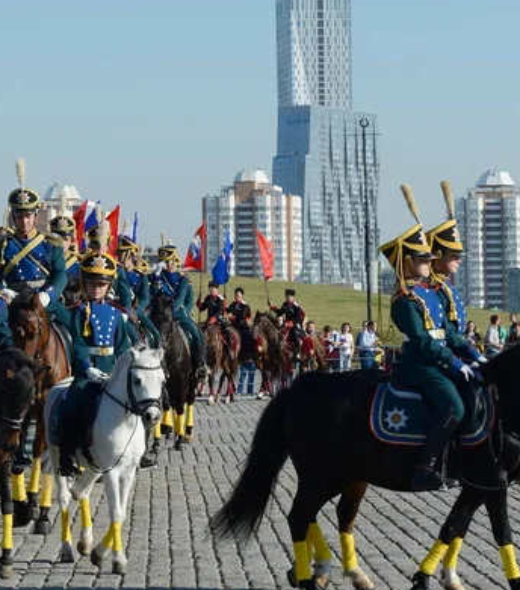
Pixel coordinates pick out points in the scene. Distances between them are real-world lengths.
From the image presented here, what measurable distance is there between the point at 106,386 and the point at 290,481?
23.0ft

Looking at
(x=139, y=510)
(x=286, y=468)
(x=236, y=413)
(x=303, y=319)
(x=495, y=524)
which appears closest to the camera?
(x=495, y=524)

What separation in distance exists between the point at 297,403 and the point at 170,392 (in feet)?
41.0

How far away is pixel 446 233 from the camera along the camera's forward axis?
1318cm

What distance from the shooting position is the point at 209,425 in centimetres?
3344

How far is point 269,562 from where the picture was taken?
47.1 ft

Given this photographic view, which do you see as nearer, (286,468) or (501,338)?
(286,468)

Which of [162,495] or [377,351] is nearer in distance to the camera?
[162,495]

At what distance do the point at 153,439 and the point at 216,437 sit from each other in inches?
173

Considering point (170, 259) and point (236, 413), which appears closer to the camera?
point (170, 259)

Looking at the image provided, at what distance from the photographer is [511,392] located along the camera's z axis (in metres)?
12.6

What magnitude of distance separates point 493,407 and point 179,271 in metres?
14.7

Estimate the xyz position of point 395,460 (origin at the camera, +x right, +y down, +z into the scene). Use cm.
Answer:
(90, 110, 1258)

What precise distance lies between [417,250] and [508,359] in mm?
957

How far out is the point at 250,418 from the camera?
35.7 metres

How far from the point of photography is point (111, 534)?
13941 millimetres

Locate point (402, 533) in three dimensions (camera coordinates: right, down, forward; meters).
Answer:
(1.22, 2.03, 16.14)

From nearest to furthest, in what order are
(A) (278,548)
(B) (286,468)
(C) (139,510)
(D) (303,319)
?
(A) (278,548) → (C) (139,510) → (B) (286,468) → (D) (303,319)

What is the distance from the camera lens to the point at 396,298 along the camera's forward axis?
41.9ft

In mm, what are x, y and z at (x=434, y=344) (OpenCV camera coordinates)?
(1150, 324, 12449)

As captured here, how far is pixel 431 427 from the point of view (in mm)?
12442

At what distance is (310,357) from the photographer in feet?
146

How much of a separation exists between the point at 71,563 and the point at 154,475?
25.5ft
